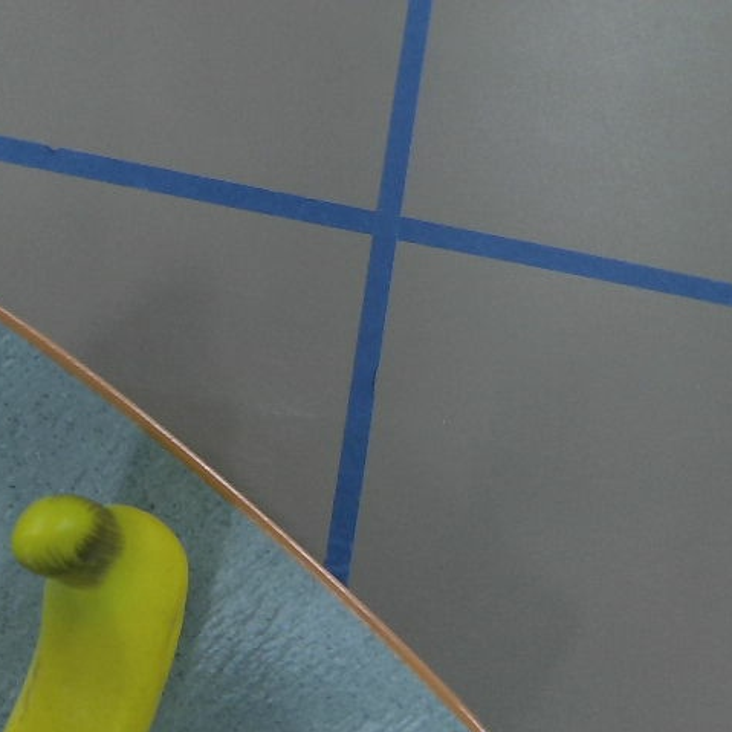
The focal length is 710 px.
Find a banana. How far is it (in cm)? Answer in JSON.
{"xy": [112, 564], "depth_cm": 17.2}
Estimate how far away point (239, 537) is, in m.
0.213
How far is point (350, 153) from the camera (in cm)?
29.2
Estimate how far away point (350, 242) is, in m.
0.288
